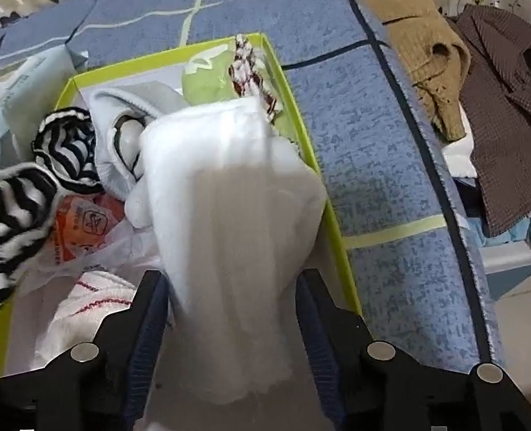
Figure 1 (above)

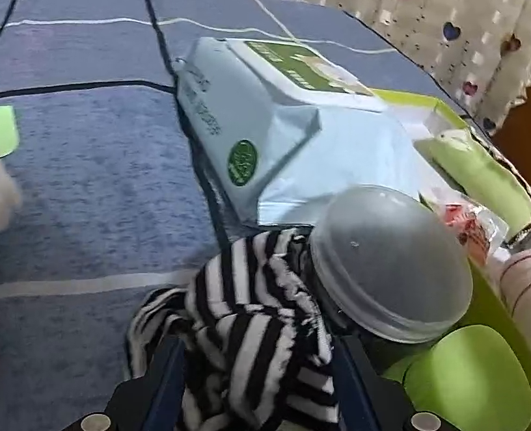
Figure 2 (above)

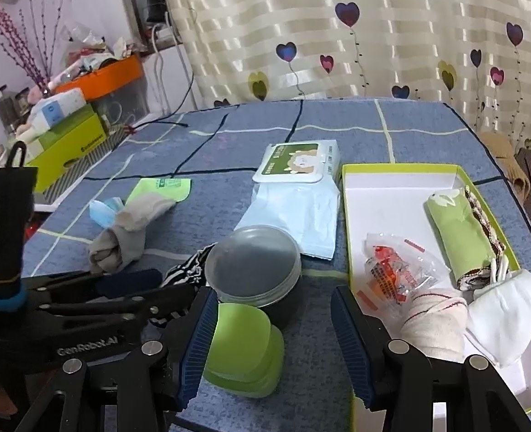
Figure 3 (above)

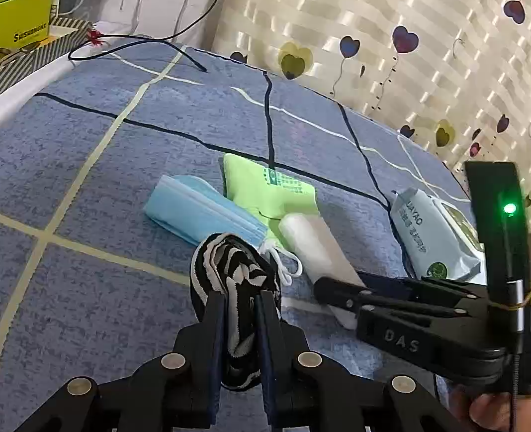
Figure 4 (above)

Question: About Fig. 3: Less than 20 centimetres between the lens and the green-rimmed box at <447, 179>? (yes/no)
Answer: no

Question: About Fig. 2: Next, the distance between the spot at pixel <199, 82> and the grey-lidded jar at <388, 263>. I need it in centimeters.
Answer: 16.5

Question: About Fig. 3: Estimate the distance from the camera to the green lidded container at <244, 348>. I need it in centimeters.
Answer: 14.8

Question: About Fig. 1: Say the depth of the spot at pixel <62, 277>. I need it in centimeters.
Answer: 15.6

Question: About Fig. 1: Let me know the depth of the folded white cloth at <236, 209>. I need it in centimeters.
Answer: 11.5

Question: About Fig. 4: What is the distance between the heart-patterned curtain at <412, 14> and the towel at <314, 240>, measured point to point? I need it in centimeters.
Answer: 62.2

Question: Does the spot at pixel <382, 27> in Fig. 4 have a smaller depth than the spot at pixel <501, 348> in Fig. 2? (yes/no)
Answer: no

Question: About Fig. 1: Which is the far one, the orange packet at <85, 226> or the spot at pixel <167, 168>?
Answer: orange packet at <85, 226>

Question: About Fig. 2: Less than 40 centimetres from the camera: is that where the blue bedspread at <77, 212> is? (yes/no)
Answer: yes

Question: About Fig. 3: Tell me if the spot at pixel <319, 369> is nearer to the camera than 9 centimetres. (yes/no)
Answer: no

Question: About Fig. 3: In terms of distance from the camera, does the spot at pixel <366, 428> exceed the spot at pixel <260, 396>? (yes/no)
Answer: no

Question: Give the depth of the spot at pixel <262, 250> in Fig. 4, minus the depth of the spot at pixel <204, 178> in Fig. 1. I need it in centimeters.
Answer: 10.0

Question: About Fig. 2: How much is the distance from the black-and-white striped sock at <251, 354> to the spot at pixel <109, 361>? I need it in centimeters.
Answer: 6.4

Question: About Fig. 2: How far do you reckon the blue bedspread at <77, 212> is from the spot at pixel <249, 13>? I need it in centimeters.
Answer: 39.0

